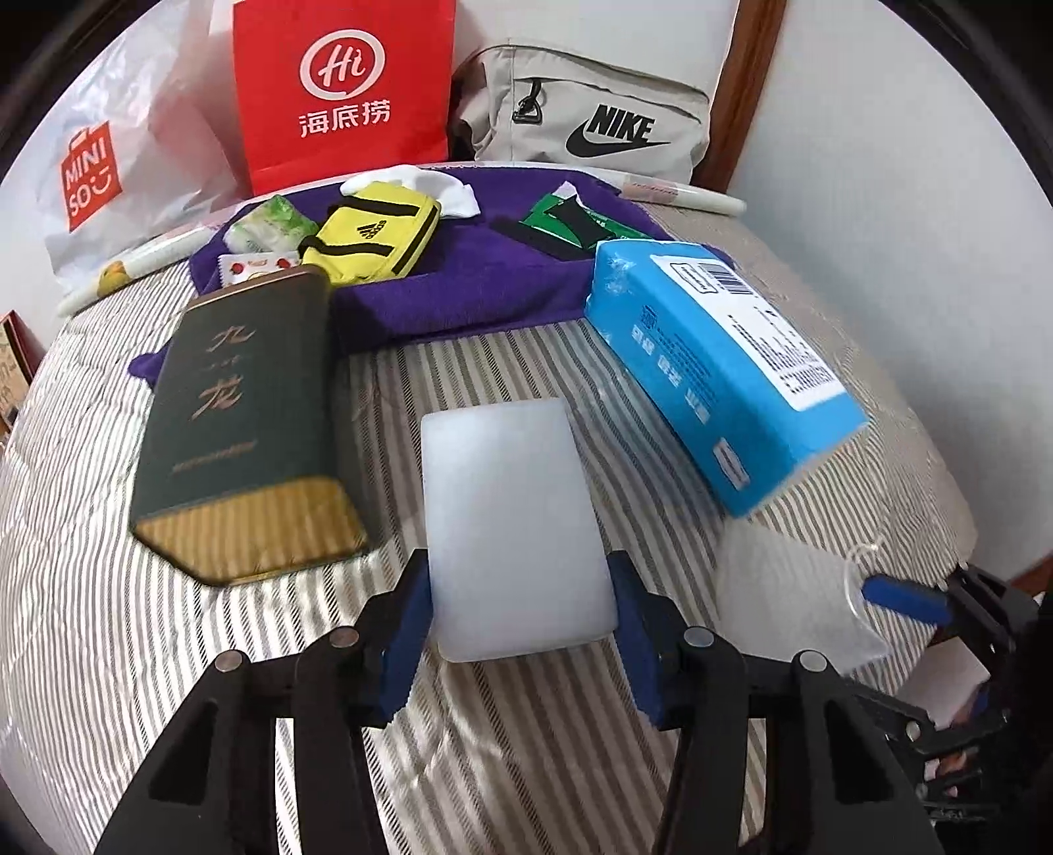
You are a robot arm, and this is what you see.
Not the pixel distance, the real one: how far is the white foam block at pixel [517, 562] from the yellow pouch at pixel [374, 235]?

22.1 cm

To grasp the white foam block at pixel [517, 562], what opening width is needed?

4.9 cm

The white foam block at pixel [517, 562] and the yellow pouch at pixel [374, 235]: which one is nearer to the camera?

the white foam block

